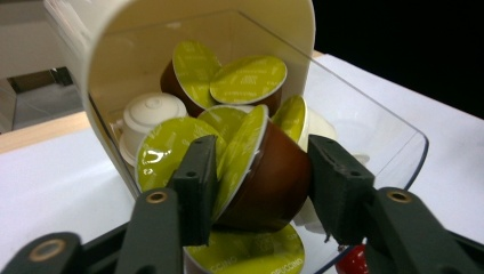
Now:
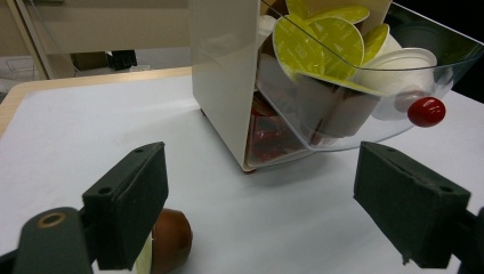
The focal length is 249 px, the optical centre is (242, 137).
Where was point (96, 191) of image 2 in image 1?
on the gripper
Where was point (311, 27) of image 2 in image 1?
[203, 120]
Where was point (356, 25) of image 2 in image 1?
[272, 92]
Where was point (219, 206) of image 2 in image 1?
out of view
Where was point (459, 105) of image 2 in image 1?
[414, 108]
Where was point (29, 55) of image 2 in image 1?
out of view
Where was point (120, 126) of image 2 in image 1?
[20, 221]
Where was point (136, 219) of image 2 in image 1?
on the gripper
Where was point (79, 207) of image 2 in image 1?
out of view
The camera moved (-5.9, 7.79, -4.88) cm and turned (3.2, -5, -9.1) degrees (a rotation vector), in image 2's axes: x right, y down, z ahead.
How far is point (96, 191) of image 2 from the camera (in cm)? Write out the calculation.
Match in image 1: it moves with the camera, so can't triangulate
Estimated depth: about 6.5 cm
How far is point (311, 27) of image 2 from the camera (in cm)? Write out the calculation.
Match in image 1: (203, 120)
Lens distortion: small
Without the rotation = (203, 120) rotated by (-3.2, 5, 9.1) degrees = (227, 130)
Shift in y = 130 - 27 = 103 px
Pixels from centre = 130 - 137 = -7 px
Depth = (focal length * move down - pixels from centre * move ahead) / shift = (249 * 7.79 - (-7) * (-4.88)) / 103 = (1939.71 - 34.16) / 103 = 1905.55 / 103 = 18.5 cm
